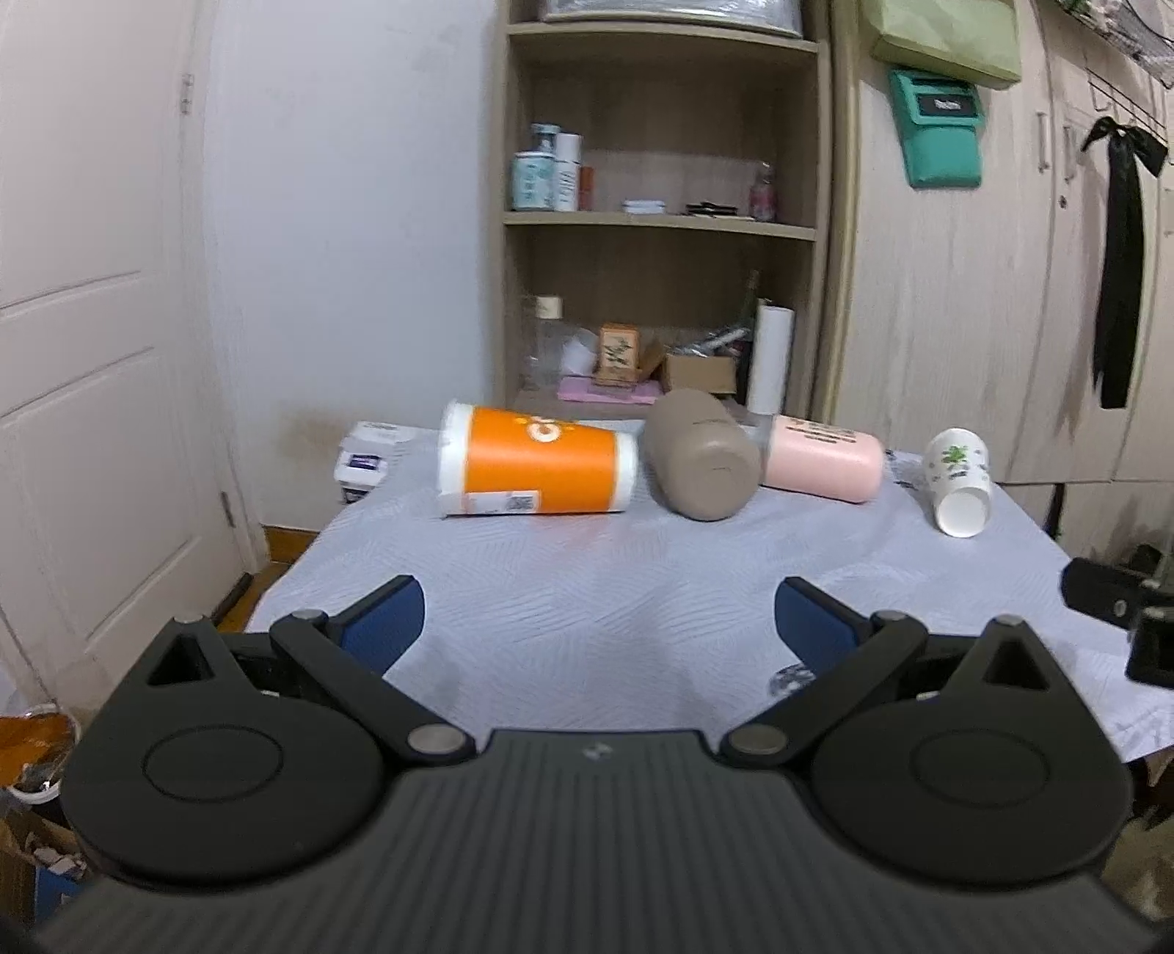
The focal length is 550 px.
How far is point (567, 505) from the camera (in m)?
0.40
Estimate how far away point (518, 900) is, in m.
0.04
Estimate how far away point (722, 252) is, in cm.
101.0
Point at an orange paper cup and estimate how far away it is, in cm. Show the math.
Pixel: (536, 470)
Edges: (437, 460), (637, 460)
Size in pixels = 637 - 437 = 200 px
Actual size ~ 14.2 cm
Distance from the camera = focal length * actual size / size in pixels = 550 * 14.2 / 200 = 39.0 cm
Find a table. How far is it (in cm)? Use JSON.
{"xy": [588, 573], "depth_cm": 34.6}
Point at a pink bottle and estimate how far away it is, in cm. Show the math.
Pixel: (819, 459)
Edges: (806, 494), (820, 423)
Size in pixels = sqrt((820 - 806)**2 + (494 - 423)**2) = 72 px
Actual size ~ 6.1 cm
Distance from the camera = focal length * actual size / size in pixels = 550 * 6.1 / 72 = 46.6 cm
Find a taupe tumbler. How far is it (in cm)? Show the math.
Pixel: (705, 467)
Edges: (656, 494), (736, 421)
Size in pixels = sqrt((736 - 656)**2 + (494 - 421)**2) = 108 px
Actual size ~ 8.2 cm
Distance from the camera = focal length * actual size / size in pixels = 550 * 8.2 / 108 = 41.8 cm
